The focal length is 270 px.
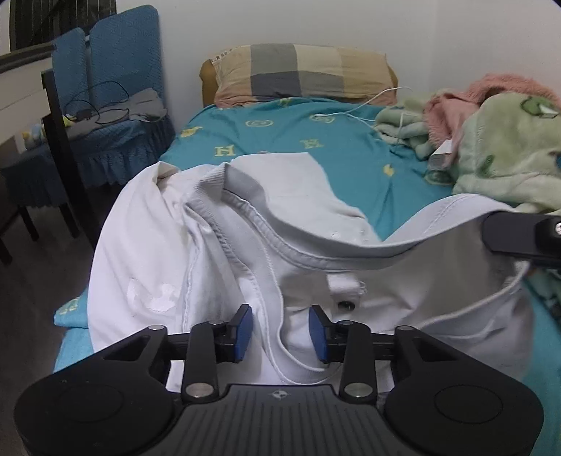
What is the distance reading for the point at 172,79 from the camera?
107.4 cm

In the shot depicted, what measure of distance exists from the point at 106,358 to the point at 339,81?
104.6cm

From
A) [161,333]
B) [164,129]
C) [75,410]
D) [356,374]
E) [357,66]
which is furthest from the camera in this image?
[164,129]

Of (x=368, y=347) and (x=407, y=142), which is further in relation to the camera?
(x=407, y=142)

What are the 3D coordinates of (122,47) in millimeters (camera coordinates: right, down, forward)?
(-716, -849, 881)

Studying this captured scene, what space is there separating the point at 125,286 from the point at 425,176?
0.60 metres

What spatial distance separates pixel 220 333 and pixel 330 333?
43 mm

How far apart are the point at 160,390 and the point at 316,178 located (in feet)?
1.18

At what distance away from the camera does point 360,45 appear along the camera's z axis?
100.9 centimetres

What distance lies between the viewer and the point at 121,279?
215 millimetres

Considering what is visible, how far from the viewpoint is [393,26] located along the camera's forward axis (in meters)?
0.94

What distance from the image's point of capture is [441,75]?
102.9cm

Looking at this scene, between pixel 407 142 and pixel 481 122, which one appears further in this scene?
pixel 407 142

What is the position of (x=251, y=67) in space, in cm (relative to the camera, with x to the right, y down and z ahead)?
(-10.6, -59.8, 87.8)

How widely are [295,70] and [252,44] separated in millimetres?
323

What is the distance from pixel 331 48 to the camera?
3.001 feet

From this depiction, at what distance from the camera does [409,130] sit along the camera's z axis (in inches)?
24.37

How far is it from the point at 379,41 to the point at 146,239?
1.31 m

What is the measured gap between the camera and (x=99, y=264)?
23.3 centimetres

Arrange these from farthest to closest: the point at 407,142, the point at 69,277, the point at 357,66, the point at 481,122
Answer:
the point at 357,66, the point at 69,277, the point at 407,142, the point at 481,122

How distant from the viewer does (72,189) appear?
626mm

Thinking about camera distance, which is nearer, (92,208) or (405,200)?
(405,200)

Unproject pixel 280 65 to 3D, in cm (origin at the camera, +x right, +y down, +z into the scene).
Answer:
(0.1, -59.9, 87.2)
